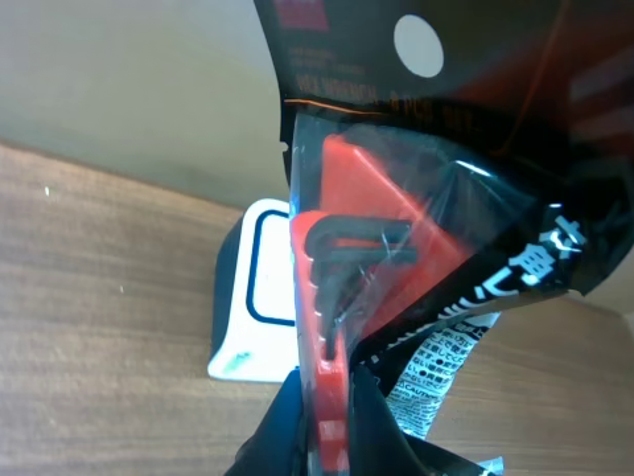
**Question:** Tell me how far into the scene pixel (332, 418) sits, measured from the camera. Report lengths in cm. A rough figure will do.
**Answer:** It's about 8 centimetres away.

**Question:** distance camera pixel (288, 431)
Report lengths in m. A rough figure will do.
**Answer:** 0.07 metres.

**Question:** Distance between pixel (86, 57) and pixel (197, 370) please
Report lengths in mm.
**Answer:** About 236 millimetres.

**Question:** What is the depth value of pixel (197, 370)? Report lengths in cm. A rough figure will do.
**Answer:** The camera is 33 centimetres from pixel (197, 370).

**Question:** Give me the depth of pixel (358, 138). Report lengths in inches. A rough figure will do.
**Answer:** Estimated at 4 inches.

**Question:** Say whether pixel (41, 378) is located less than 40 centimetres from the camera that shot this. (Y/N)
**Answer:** Y.

